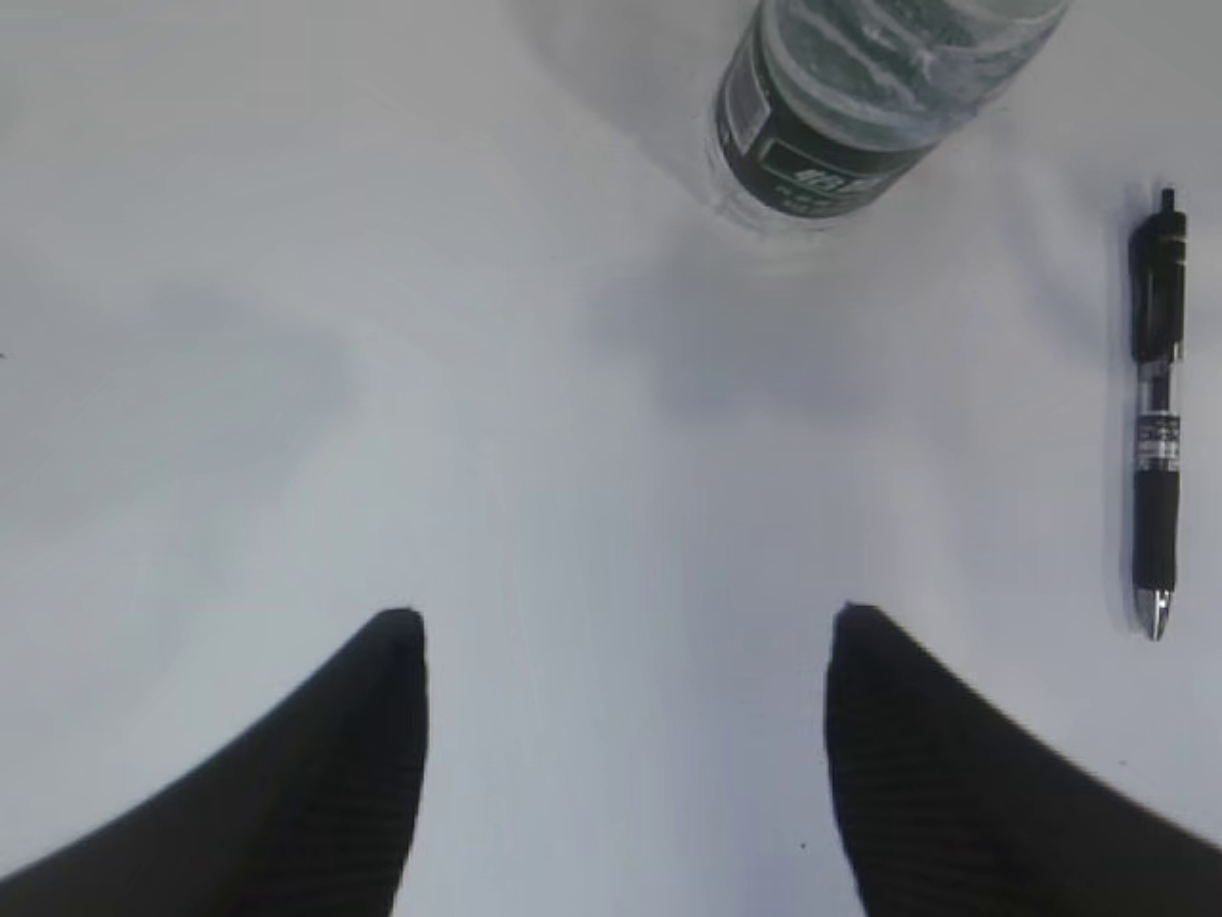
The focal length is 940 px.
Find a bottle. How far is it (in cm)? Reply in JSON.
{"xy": [842, 90], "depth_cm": 19.8}
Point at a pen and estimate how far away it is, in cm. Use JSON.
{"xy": [1159, 239], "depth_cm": 29.6}
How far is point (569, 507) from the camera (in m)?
0.278
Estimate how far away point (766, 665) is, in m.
0.281
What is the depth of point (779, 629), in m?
0.282
